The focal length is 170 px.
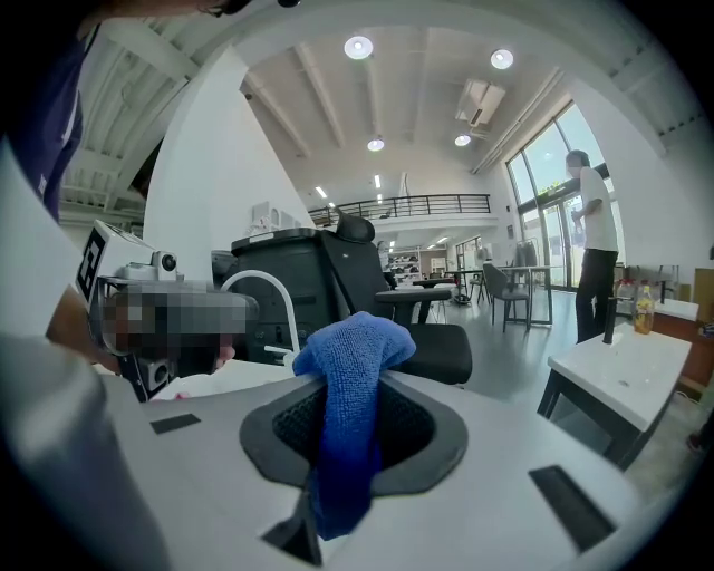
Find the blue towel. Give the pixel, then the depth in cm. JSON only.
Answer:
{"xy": [351, 368], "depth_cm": 8.3}

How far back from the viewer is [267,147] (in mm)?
2051

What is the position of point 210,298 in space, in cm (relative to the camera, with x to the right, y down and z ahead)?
(-10.2, 0.7, 9.3)

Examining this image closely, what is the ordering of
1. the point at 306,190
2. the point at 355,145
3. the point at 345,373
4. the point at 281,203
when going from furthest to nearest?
the point at 306,190
the point at 355,145
the point at 281,203
the point at 345,373

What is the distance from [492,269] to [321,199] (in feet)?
20.895

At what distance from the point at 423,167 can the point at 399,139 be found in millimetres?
1328

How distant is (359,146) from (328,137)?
3.869 ft

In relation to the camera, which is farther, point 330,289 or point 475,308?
point 475,308

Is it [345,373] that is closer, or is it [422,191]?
[345,373]

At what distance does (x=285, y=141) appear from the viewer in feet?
14.070

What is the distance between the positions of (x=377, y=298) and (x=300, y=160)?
708.7cm

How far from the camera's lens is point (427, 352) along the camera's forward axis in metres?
0.609

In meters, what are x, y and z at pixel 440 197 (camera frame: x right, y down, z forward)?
(2.930, -3.275, 5.307)

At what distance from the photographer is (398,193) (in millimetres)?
5672

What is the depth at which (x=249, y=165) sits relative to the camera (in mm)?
1709

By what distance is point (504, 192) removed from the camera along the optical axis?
4.006 metres

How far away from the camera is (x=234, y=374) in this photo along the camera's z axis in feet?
1.603

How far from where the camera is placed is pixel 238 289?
2.571 feet
